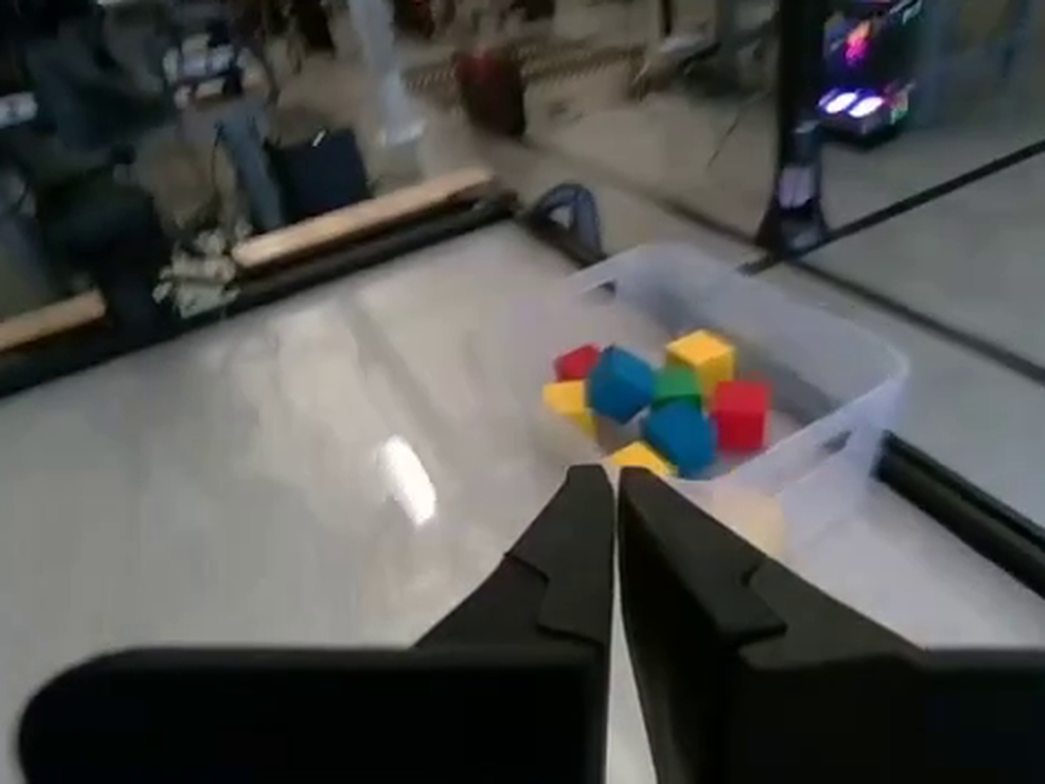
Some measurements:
Input: camera frame: the location of the green block at (676, 386) relative to the blue block at (621, 377), as left/right, up/down, forward/back distances? Answer in cm. Roughly is fine.
Output: right by 3; down by 1; forward by 1
Input: Is the blue block at (621, 377) narrow enough to go between the gripper's fingers at their full opening of 2 cm? Answer yes or no.
Output: No.
